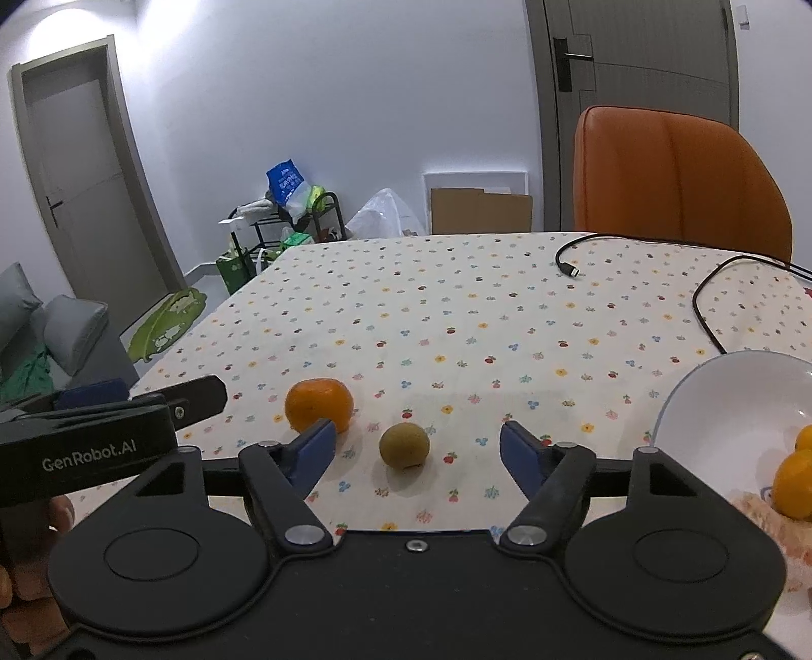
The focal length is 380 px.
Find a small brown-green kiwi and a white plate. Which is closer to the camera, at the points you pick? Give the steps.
Small brown-green kiwi: at (405, 446), depth ≈ 20.0 cm
White plate: at (721, 406), depth ≈ 16.5 cm
Depths: 16.5 < 20.0
Closer to the camera: white plate
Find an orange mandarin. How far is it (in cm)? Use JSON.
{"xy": [318, 404], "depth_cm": 21.8}
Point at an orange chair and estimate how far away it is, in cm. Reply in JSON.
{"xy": [680, 178], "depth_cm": 47.3}
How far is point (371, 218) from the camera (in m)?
1.576
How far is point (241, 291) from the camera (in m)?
0.439
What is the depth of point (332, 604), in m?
0.041
